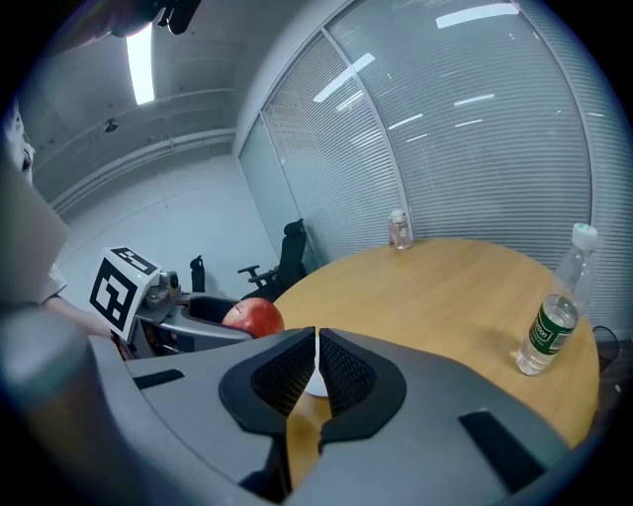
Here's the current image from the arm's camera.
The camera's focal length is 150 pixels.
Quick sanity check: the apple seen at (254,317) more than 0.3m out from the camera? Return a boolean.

false

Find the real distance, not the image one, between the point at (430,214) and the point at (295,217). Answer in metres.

Best guess: 1.298m.

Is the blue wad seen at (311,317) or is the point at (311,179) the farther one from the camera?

I can't answer that: there isn't a blue wad in the photo.

